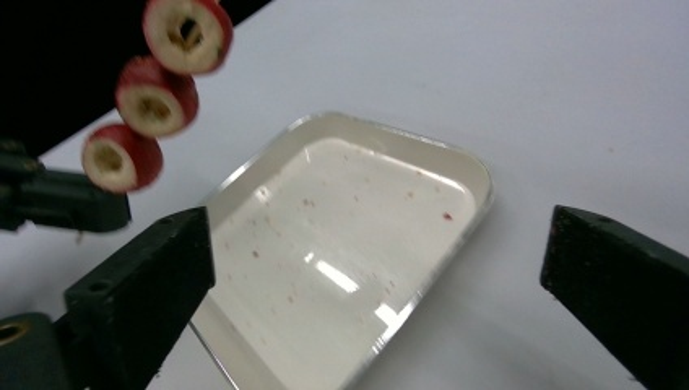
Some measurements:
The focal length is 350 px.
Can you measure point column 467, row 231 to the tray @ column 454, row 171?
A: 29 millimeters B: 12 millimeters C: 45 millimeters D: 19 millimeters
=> C: 45 millimeters
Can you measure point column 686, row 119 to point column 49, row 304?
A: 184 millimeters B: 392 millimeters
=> B: 392 millimeters
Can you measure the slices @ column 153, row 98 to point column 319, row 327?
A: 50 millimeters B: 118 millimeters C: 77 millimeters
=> B: 118 millimeters
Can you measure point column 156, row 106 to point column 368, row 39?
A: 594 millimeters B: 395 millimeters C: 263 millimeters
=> C: 263 millimeters
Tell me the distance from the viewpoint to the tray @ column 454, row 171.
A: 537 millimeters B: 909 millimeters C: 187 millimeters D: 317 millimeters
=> C: 187 millimeters
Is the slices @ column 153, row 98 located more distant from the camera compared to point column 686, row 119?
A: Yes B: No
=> B: No
